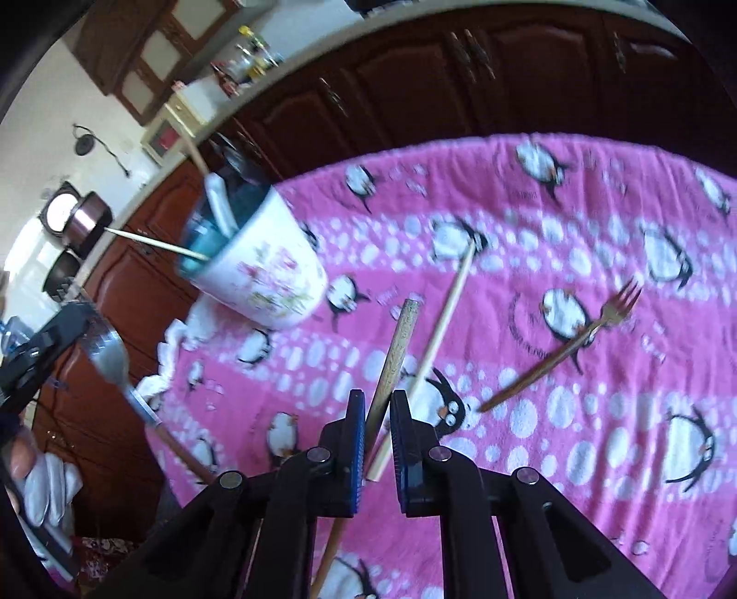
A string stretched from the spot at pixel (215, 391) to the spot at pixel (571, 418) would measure 322 mm.
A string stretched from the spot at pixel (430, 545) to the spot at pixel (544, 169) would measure 284 mm.
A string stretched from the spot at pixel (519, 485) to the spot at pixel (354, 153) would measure 983 mm.
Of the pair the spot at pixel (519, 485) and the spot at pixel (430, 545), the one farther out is the spot at pixel (430, 545).
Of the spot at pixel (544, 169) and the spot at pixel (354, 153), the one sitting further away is the spot at pixel (354, 153).
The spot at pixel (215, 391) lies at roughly 274 mm from the camera.
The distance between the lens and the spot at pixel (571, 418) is 126 mm.
